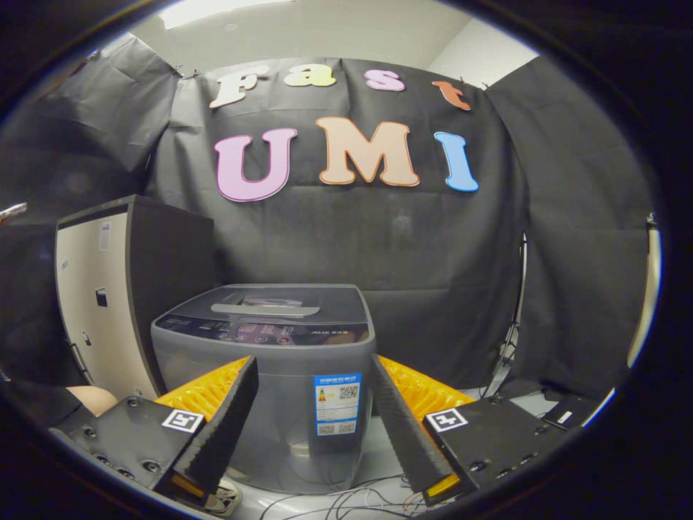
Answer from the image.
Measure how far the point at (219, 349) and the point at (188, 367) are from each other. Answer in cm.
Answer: 7.6 cm.
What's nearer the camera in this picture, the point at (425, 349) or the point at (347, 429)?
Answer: The point at (347, 429).
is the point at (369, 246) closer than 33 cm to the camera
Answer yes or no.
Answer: No.
